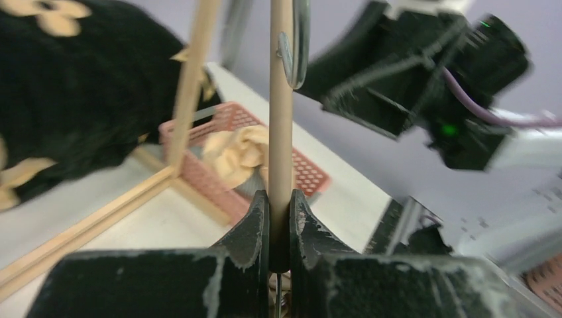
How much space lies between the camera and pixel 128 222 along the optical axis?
451 millimetres

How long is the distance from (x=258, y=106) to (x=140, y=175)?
16.75 inches

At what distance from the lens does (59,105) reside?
0.383 meters

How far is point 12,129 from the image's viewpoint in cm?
35.0

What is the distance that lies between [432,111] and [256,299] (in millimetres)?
290

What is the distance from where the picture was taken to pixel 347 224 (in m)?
0.650

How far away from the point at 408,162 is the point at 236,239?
79.4cm

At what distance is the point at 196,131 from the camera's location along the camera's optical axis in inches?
23.90

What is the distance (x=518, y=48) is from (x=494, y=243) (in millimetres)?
328

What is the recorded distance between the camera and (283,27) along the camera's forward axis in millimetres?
116

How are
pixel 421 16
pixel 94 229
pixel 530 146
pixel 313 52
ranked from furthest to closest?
pixel 313 52 → pixel 94 229 → pixel 530 146 → pixel 421 16

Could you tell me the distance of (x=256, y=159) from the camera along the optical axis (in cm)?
57.0

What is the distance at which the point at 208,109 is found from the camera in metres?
0.604

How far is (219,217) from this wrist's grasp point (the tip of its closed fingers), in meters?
0.389

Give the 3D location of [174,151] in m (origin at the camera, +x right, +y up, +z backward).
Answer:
(-0.186, 0.014, -0.481)

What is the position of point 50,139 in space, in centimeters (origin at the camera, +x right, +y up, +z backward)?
(-32.1, 2.8, -38.7)

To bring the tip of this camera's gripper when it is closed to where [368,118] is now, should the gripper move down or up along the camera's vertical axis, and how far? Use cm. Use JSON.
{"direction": "up", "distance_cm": 5.0}

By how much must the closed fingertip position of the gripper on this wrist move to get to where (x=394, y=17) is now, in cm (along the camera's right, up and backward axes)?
(9.7, 14.2, -9.8)

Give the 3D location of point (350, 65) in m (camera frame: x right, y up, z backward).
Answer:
(0.056, 0.081, -0.246)

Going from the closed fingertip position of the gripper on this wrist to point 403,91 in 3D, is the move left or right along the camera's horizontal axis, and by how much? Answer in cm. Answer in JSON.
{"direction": "right", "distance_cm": 9.5}

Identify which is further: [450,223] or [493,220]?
[450,223]

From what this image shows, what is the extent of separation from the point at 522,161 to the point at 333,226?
1.204 feet

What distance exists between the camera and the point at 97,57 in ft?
1.375

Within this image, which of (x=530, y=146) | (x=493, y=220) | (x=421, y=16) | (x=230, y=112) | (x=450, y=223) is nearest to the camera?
(x=421, y=16)

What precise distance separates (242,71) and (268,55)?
0.127 metres

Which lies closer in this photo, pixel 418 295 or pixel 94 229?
pixel 418 295

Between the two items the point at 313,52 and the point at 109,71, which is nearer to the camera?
the point at 109,71
